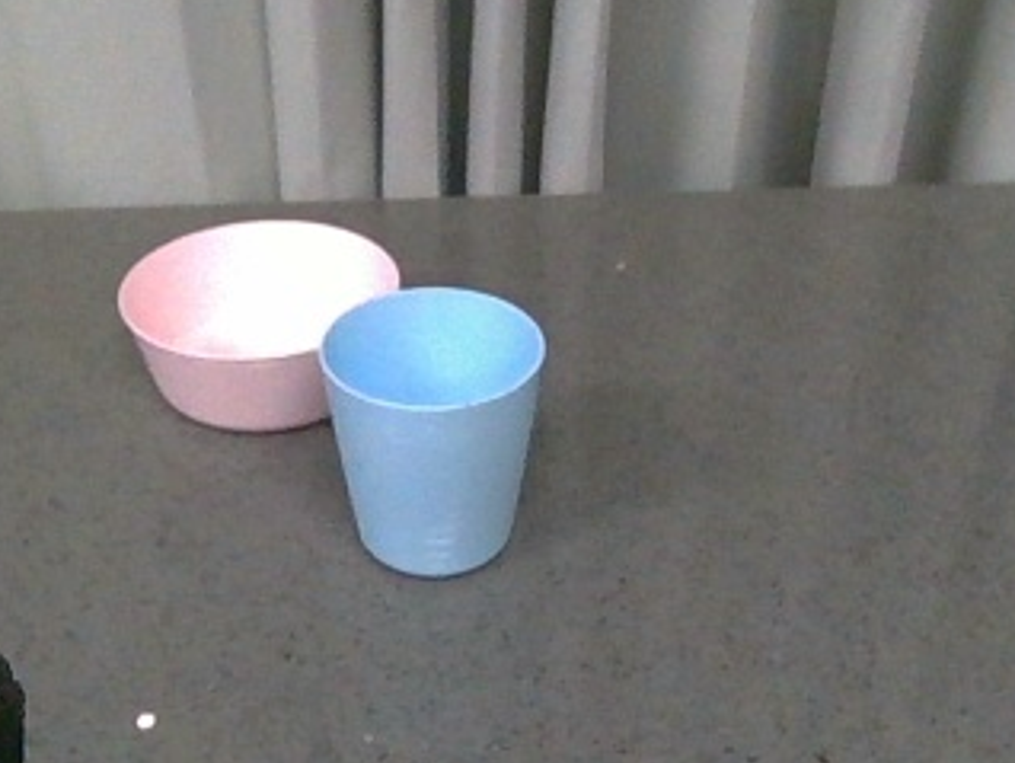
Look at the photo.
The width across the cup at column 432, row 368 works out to 65 mm.
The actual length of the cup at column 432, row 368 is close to 101 mm.
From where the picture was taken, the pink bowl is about 583 mm away.
